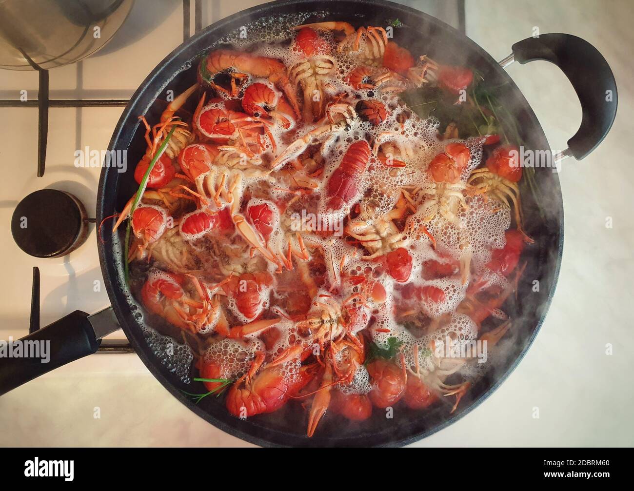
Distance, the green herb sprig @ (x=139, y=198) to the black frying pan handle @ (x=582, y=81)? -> ~0.302 metres.
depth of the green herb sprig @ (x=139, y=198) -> ~0.369 metres.
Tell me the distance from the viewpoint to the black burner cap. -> ~0.395 metres.
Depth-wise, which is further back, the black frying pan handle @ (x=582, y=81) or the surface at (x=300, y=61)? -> The surface at (x=300, y=61).
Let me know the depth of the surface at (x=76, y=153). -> ~0.410 metres.
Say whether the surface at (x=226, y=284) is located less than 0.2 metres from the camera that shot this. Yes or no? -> No.
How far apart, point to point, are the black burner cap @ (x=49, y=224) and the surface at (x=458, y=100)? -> ~0.316 metres.
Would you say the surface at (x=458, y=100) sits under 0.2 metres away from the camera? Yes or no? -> No.
